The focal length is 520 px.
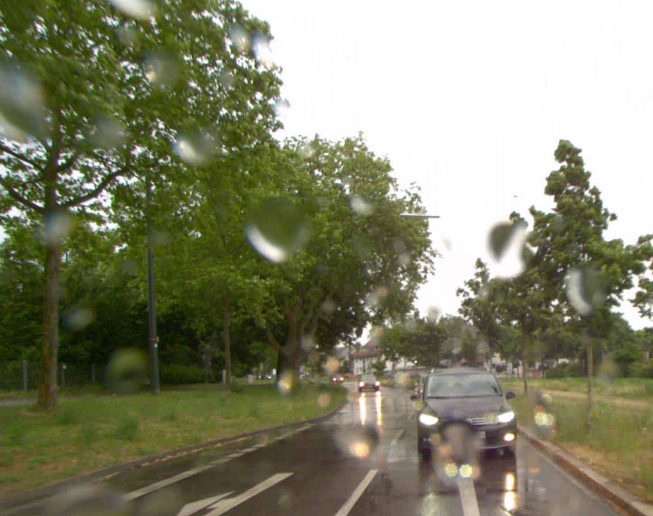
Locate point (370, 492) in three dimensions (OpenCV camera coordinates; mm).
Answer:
(558, 3202, 6882)

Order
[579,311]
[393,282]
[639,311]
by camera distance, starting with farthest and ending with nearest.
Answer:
[393,282]
[639,311]
[579,311]

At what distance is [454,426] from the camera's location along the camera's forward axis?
8041mm

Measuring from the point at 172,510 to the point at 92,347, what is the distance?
24983mm

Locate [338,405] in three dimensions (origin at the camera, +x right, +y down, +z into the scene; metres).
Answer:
(0.56, 6.86, 24.75)

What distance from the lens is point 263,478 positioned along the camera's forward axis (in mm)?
8872

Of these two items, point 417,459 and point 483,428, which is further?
point 417,459

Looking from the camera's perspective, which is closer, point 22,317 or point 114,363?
point 22,317

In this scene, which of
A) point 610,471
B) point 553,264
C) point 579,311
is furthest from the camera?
point 553,264

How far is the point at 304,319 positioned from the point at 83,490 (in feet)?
94.3

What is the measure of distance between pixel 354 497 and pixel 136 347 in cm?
2851

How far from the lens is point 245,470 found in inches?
380

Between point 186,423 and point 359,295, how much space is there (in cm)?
2734

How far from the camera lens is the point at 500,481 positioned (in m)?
6.87

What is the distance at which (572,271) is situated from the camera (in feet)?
32.8

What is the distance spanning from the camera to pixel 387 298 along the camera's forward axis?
1440 inches

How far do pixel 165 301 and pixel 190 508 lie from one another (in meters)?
19.2

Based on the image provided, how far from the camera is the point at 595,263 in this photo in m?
10.5

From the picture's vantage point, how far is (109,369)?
3247cm

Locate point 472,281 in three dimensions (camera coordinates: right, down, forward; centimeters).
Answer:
(735, 95, 2577)

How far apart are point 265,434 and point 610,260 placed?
10.3m

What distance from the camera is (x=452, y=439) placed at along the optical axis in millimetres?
8009

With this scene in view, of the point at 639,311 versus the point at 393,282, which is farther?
the point at 393,282
